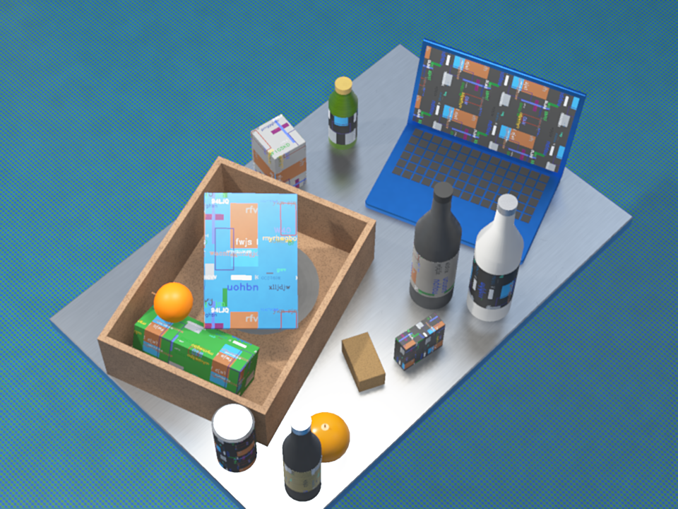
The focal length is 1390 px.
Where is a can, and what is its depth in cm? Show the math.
Pixel: (234, 437)
Edges: (214, 440), (255, 436)
Size in pixels = √((255 − 214)² + (440 − 436)²) = 41 px
Actual size ≈ 6.2 cm
Distance = focal length × actual size / size in pixels = 1390 × 6.2 / 41 = 210.2 cm
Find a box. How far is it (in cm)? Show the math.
Pixel: (363, 362)
Edges: (353, 336), (374, 387)
Size in pixels = √((374 − 353)² + (387 − 336)²) = 55 px
Actual size ≈ 9.0 cm
Distance = focal length × actual size / size in pixels = 1390 × 9.0 / 55 = 227.5 cm
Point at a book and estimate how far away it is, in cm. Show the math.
Pixel: (250, 261)
Edges: (250, 194), (250, 329)
Size in pixels = 329 − 194 = 135 px
Actual size ≈ 22.2 cm
Distance = focal length × actual size / size in pixels = 1390 × 22.2 / 135 = 228.6 cm
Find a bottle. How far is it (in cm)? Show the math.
Pixel: (342, 115)
Edges: (328, 113), (357, 113)
Size in pixels = 357 − 328 = 29 px
Actual size ≈ 5.2 cm
Distance = focal length × actual size / size in pixels = 1390 × 5.2 / 29 = 249.2 cm
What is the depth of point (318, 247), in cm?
244.1
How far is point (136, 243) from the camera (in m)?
3.44
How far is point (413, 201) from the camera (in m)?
2.48
